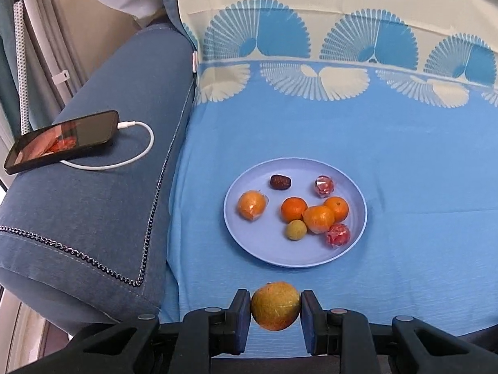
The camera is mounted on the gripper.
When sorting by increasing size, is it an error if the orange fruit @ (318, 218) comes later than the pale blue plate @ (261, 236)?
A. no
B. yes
B
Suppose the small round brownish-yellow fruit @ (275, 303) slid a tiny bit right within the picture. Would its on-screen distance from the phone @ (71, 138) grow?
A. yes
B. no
A
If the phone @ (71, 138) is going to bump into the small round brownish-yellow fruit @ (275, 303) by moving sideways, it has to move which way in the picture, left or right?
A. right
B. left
A
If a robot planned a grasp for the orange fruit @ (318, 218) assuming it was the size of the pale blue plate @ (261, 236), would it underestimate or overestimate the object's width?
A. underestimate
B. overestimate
B
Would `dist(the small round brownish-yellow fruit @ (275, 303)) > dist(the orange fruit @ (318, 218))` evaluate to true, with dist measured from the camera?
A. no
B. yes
A
